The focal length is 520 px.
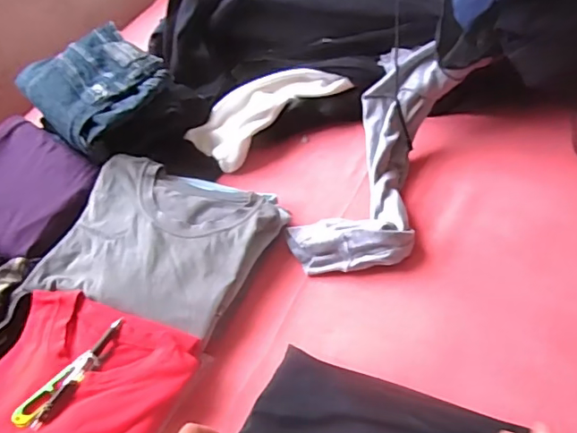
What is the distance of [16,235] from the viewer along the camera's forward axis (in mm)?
728

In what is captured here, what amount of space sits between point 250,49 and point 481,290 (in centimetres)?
59.1

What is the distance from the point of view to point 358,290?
26.32 inches

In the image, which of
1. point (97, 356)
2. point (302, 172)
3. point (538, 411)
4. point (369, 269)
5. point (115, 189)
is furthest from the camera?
point (302, 172)

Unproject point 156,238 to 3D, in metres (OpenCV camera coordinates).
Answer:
(-0.174, 0.033, 0.704)

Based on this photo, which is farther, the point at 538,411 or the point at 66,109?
the point at 66,109

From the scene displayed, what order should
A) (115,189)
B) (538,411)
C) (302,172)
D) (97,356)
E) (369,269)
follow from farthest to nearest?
(302,172) > (115,189) > (369,269) > (97,356) > (538,411)

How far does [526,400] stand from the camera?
0.53 metres

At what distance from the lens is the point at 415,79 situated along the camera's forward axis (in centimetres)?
80.0

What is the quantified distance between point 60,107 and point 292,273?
422 millimetres

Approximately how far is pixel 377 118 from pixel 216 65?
342mm

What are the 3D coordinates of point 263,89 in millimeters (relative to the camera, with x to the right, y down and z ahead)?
(-40, -206, 912)

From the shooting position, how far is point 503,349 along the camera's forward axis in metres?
0.58

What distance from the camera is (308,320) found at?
0.64 meters

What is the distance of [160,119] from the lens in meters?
0.83

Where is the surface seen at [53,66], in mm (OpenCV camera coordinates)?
(-366, -227, 868)

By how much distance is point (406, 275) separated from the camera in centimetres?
67.9

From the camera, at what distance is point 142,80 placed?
2.705 ft

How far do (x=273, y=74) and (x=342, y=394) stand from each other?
0.56m

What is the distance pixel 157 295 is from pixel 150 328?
0.05 meters

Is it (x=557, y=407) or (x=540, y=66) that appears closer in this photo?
(x=557, y=407)

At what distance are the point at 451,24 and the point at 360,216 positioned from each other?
0.29 m
